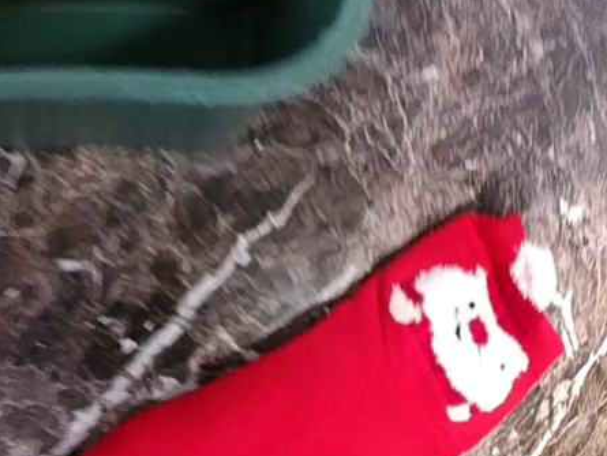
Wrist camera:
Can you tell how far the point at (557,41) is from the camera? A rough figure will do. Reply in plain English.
The range from the camera to the point at (557,41) is 21 centimeters.
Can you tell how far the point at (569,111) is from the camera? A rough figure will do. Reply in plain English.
The range from the camera to the point at (569,111) is 20 centimeters.
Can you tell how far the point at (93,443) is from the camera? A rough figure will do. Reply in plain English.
The range from the camera to the point at (93,443) is 14 centimeters.
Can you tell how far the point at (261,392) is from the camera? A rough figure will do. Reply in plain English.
The range from the camera to the point at (261,392) is 15 centimeters.
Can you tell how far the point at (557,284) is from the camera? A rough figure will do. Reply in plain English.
The range from the camera to the point at (557,284) is 20 centimeters.
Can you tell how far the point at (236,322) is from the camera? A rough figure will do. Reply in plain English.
The range from the camera to the point at (236,322) is 16 centimeters.
